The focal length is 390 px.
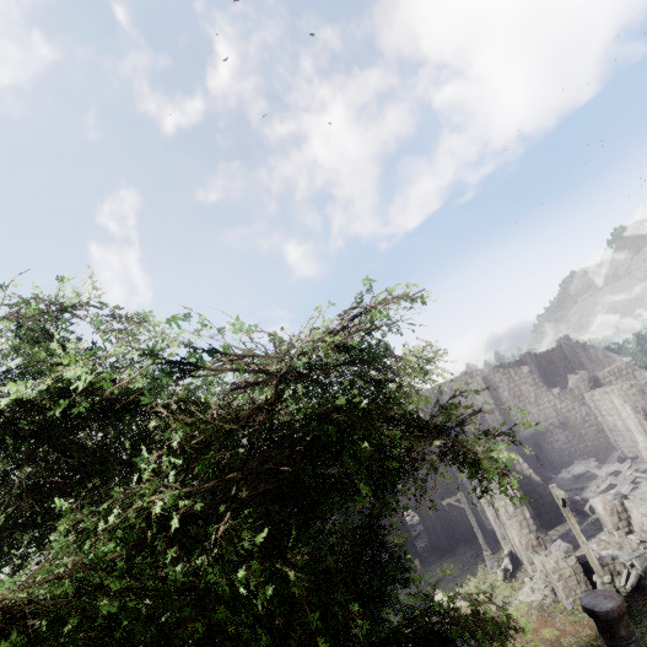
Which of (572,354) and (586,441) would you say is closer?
(586,441)

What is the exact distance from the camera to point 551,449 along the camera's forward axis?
3722 centimetres

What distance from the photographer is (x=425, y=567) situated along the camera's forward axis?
33.5 metres

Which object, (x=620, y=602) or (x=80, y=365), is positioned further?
(x=620, y=602)

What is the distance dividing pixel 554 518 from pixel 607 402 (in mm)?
13717

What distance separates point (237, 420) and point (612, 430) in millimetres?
43141

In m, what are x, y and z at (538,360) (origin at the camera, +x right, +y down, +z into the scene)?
(26.29, 4.40, 48.21)

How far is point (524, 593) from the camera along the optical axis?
2050cm

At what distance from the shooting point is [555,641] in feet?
53.2

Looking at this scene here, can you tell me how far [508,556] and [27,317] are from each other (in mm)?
30045

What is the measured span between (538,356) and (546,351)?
121 cm

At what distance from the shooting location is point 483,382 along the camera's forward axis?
39.3m

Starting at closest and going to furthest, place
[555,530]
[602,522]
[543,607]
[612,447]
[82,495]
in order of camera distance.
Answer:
[82,495], [543,607], [602,522], [555,530], [612,447]

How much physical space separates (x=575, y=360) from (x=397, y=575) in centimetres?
5039

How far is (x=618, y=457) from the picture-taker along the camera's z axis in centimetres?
3361

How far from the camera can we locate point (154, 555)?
4935 mm

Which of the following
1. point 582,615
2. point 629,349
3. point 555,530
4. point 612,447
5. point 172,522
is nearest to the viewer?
point 172,522

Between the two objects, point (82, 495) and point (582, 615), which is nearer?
point (82, 495)

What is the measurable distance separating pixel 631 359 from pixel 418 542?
28.6 metres

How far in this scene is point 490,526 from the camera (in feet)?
104

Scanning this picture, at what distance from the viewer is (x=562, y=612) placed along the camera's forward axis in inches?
698

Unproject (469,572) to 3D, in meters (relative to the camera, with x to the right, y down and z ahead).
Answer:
(9.47, 16.07, 26.49)

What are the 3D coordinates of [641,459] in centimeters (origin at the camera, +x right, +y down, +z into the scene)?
(2643, 1124, 3319)
